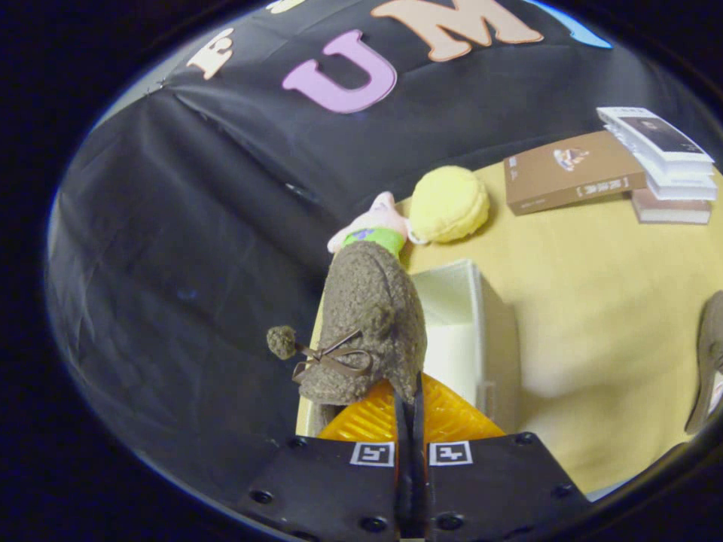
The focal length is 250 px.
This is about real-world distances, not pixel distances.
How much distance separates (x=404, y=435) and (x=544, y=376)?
0.28 metres

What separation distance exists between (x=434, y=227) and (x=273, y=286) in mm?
557

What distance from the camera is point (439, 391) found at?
0.11 m

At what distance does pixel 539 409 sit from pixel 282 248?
844 mm

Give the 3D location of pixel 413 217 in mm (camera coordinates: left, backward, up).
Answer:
(-95, -455, 117)

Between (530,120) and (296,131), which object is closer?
(530,120)

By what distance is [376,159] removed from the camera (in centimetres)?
74.3

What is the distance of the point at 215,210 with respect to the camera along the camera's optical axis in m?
0.66

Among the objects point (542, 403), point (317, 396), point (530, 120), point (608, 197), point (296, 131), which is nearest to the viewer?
point (317, 396)

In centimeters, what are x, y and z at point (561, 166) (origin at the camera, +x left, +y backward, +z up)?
(-34.2, -29.6, 22.7)

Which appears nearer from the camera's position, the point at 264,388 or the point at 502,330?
the point at 502,330

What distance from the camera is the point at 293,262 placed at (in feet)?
2.77

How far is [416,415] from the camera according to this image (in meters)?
0.09

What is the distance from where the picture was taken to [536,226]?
1.115 feet

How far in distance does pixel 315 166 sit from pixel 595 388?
991 mm

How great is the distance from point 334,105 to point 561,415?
94.4cm

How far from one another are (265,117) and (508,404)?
100.6 centimetres

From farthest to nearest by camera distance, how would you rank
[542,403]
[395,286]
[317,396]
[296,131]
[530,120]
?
1. [296,131]
2. [530,120]
3. [542,403]
4. [395,286]
5. [317,396]

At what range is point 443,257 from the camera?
45.7cm

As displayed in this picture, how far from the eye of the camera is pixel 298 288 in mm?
827

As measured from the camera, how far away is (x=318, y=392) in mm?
107

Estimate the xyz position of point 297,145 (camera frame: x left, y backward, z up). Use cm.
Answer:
(24.2, -73.3, 48.9)

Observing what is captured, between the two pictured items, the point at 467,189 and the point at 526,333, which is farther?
the point at 467,189
